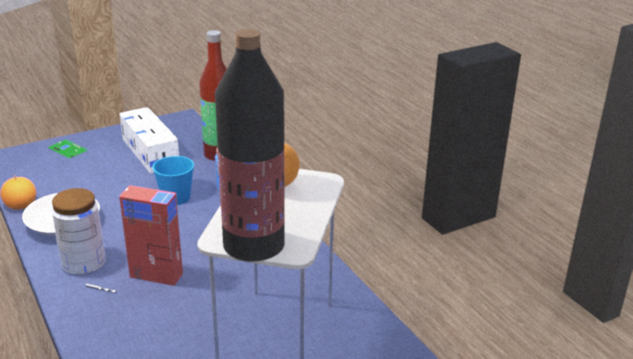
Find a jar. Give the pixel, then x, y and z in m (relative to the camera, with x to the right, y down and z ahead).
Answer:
(78, 231), at (-0.428, 0.093, 1.405)

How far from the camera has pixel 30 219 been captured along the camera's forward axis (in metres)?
1.58

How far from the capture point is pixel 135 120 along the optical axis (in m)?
1.86

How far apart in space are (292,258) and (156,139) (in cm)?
79.5

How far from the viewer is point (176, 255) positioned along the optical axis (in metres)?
1.42

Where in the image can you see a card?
[67,149]

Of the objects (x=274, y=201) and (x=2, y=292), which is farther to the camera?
(x=2, y=292)

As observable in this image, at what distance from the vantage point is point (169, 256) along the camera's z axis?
55.19 inches

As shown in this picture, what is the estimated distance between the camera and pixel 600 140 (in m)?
2.17

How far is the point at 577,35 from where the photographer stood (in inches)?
177.08

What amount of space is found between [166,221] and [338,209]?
153.5cm

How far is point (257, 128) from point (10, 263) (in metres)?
1.85

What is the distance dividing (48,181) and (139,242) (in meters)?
0.46

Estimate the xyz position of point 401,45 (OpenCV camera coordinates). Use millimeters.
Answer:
(471, -738, 4316)

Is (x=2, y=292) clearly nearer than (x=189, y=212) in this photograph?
No

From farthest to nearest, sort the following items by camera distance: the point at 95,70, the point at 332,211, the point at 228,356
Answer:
the point at 95,70 → the point at 228,356 → the point at 332,211

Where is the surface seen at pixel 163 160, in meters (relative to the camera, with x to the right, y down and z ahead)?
(-0.330, -0.041, 1.684)

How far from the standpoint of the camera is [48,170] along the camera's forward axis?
5.880 feet

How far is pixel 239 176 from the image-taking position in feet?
3.31
